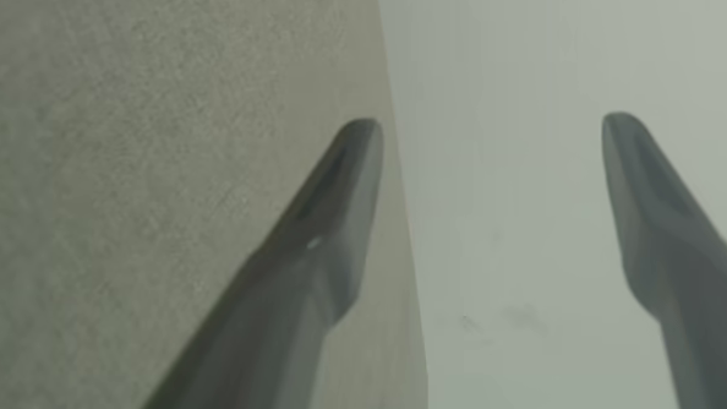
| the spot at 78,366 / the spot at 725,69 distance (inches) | 23.9 |
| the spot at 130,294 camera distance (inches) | 7.8 |
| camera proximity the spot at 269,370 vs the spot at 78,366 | spot at 269,370 |
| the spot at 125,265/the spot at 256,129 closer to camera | spot at 125,265 |
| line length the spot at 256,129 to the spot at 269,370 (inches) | 7.2 |
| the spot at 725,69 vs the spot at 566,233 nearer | spot at 725,69 |
